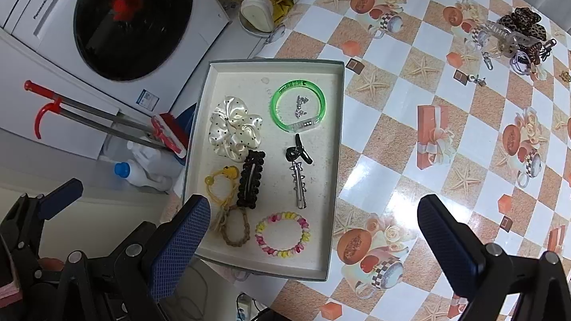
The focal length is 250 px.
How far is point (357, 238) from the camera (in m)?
0.302
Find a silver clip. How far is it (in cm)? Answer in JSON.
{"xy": [298, 182], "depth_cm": 32.0}
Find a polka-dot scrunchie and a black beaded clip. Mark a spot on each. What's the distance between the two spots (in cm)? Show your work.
Polka-dot scrunchie: at (236, 127), depth ≈ 32.4 cm
Black beaded clip: at (250, 178), depth ≈ 32.1 cm
Gap in the image plane ≈ 7.3 cm
Depth gap = 32.4 − 32.1 = 0.3 cm
Total distance = √(gap in the image plane² + depth gap²) = √(7.3² + 0.3²) = 7.3 cm
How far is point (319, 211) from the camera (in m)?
0.313
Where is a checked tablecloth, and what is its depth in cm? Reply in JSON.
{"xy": [439, 115], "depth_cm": 33.3}
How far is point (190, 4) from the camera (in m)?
0.810
